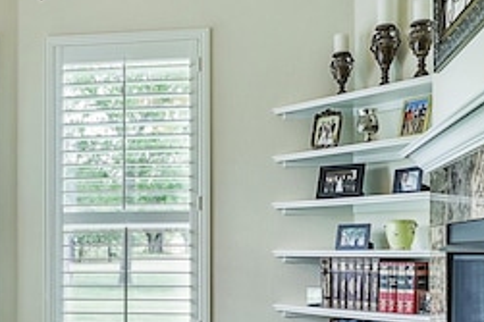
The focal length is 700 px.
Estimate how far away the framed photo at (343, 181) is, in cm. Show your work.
Edges: (316, 183), (364, 180)
True span ≈ 27.5 cm
Span in the image = √((364 - 316)² + (183 - 180)²) = 48 px
Distance = focal length · true span / span in the image = 700 · 27.5 / 48 = 401.0 cm
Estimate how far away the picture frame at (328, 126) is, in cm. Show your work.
Edges: (327, 108), (327, 148)
True span ≈ 23.1 cm
Span in the image = 148 - 108 = 40 px
Distance = focal length · true span / span in the image = 700 · 23.1 / 40 = 404.3 cm
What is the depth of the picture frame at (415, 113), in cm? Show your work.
Edges: (414, 98), (414, 135)
True span ≈ 19.6 cm
Span in the image = 135 - 98 = 37 px
Distance = focal length · true span / span in the image = 700 · 19.6 / 37 = 370.8 cm
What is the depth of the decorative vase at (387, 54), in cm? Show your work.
Edges: (396, 25), (379, 83)
True span ≈ 32.9 cm
Span in the image = √((396 - 379)² + (83 - 25)²) = 60 px
Distance = focal length · true span / span in the image = 700 · 32.9 / 60 = 383.8 cm
